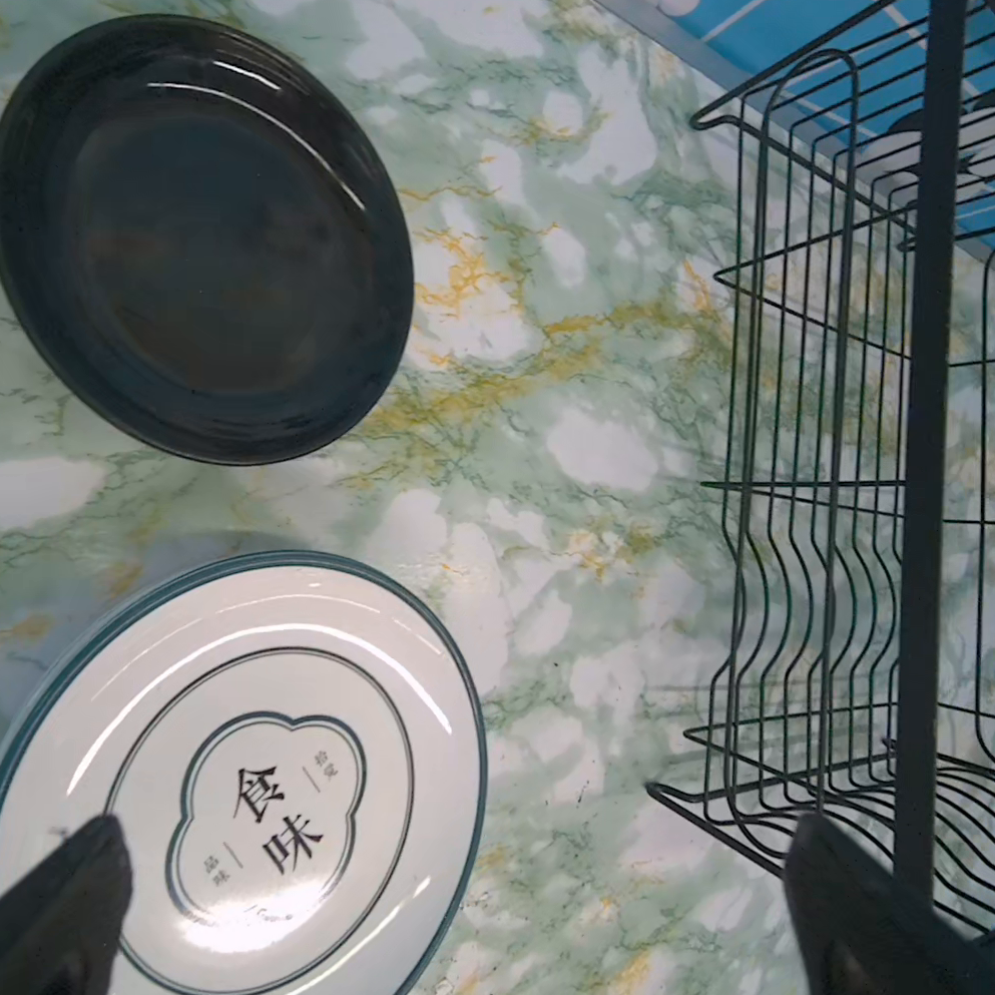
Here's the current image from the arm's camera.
Q1. vertically in the picture, does the cream plate at pixel (x=262, y=716) go down or up to reach the black plate at pixel (x=201, y=249)?
A1. up

Q2. For grasp planning: is the width of the black plate at pixel (x=201, y=249) more than 10 inches?
A2. Nope

